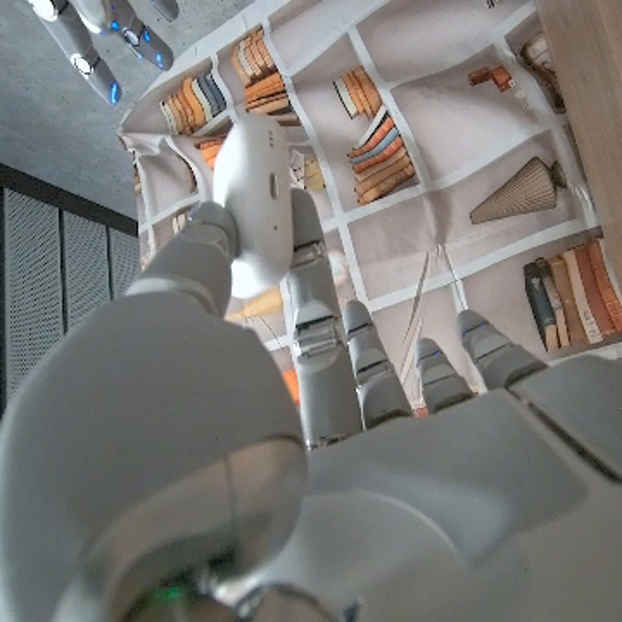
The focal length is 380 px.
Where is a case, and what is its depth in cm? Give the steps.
Position in the image: (249, 199)
Edge pixels: (247, 114), (258, 294)
Apparent size = sqrt((258 - 247)**2 + (294 - 114)**2) = 180 px
True size ~ 6.0 cm
Distance = focal length * true size / apparent size = 380 * 6.0 / 180 = 12.7 cm
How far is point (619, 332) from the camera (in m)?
0.518
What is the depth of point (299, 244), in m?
0.141
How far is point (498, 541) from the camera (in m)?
0.052
